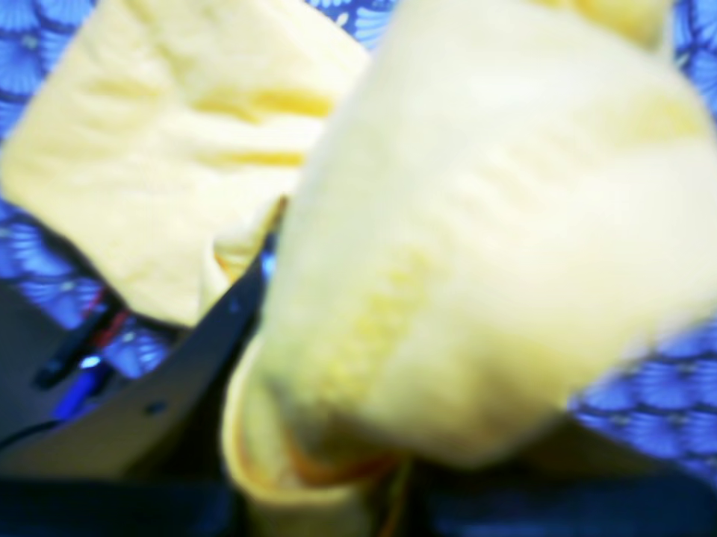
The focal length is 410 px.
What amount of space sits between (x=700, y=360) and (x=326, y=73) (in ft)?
0.735

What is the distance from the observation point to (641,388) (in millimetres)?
214

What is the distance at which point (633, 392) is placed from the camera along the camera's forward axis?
0.704 ft

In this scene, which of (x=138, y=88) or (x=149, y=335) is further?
(x=149, y=335)

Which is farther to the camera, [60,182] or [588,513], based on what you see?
[60,182]

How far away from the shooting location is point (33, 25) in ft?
0.513

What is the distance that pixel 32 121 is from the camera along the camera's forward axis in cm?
15.3

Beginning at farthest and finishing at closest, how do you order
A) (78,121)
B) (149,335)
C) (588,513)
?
(149,335) > (78,121) > (588,513)

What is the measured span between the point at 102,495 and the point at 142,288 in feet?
0.492

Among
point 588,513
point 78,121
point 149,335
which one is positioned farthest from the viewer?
point 149,335

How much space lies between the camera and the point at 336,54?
16.0 centimetres

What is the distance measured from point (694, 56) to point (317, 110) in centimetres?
15.6

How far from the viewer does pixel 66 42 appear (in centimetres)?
15.9

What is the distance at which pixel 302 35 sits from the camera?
6.22 inches

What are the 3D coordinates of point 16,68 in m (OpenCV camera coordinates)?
(-0.143, -0.084, 0.159)

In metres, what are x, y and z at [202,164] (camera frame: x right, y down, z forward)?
(-0.065, -0.043, 0.166)

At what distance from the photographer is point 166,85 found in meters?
0.158

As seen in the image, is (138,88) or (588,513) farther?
(138,88)

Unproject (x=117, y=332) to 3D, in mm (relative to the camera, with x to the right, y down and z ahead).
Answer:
(-115, 30, 187)

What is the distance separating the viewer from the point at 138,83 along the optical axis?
15.6cm

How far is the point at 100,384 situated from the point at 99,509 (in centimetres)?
19.1

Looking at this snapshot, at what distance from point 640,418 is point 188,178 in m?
0.248

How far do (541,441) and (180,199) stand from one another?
0.158 m
